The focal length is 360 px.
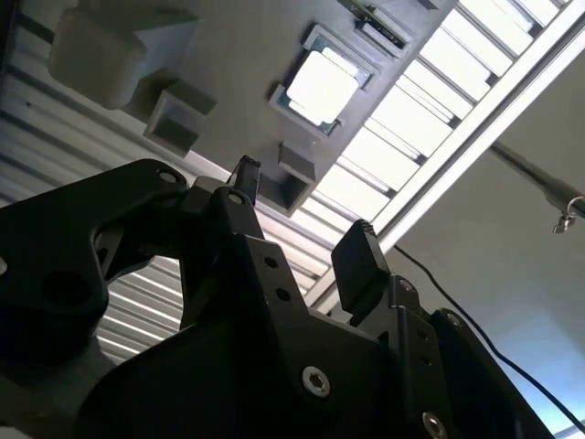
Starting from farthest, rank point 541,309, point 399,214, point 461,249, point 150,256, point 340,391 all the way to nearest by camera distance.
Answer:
1. point 541,309
2. point 461,249
3. point 399,214
4. point 150,256
5. point 340,391

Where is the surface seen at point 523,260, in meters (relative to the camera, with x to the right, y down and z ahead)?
(0.908, 0.162, 1.404)

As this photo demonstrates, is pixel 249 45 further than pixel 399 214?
No

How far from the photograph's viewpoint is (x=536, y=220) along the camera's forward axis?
4.288 feet

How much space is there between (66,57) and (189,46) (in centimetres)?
14.0

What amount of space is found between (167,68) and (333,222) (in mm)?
193

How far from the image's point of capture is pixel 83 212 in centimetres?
7.8

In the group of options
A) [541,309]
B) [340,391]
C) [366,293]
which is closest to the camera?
[340,391]

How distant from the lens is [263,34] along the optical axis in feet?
0.842

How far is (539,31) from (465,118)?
0.075 metres

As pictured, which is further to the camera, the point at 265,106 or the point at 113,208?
the point at 265,106

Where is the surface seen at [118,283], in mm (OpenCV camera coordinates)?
(-186, 70, 386)

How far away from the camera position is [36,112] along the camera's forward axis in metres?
0.290

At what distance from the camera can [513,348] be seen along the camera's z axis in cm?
169.1

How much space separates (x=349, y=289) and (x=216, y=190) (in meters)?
0.060

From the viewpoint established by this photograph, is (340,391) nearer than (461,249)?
Yes

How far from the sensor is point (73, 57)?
13.7 cm

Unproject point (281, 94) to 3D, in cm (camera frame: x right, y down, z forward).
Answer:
(-0.8, -9.2, 26.8)

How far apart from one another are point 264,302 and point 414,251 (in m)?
1.396

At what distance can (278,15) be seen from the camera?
25.0 centimetres

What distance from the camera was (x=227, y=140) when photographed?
29.9 centimetres

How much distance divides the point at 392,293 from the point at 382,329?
1.7cm

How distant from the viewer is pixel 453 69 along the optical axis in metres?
0.276
